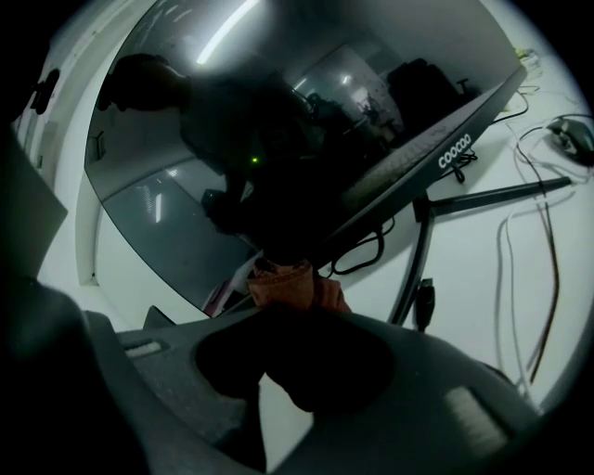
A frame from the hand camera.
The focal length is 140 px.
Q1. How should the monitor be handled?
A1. Hold it by its frame or stand and avoid pressing on the glossy screen.

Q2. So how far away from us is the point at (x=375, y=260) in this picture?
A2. 19.9 centimeters

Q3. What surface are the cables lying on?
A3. They are lying on a plain white tabletop.

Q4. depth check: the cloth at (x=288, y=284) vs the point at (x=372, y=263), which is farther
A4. The point at (x=372, y=263)

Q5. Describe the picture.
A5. A wide-angle view past a dark gripper shows a glossy black screen reflecting a room, with a reddish-brown cloth-like item in front of it and cables off to the right.

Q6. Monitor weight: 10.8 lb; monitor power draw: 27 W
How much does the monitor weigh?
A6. The monitor weighs 10.8 lb.

